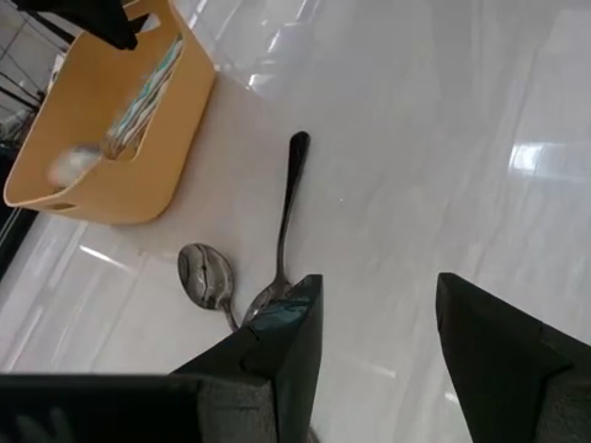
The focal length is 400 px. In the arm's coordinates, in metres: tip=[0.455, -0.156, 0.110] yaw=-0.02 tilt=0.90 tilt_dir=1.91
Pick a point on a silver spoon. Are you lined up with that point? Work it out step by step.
Silver spoon: at (297, 161)
Spot straight below the gripper: (449, 355)
Offset right in the picture: about -0.095 m
Offset up in the picture: about 0.148 m
Picture right, in the arm's axes = (cos(yaw), sin(yaw)) = (cos(-0.02), sin(-0.02)) = (1.000, -0.020)
Picture up, in the arm's axes = (-sin(yaw), cos(yaw)) = (0.020, 1.000)
Move = offset right * picture right + offset up * picture up = -0.095 * (1.000, -0.020) + 0.148 * (0.020, 1.000) = (-0.092, 0.150) m
Target = tip + move = (0.455, -0.156) + (-0.092, 0.150) = (0.363, -0.006) m
Distance to move = sqrt((-0.092)^2 + 0.150^2) = 0.176 m
Lined up (within 0.02 m)? 0.176 >= 0.02, so no
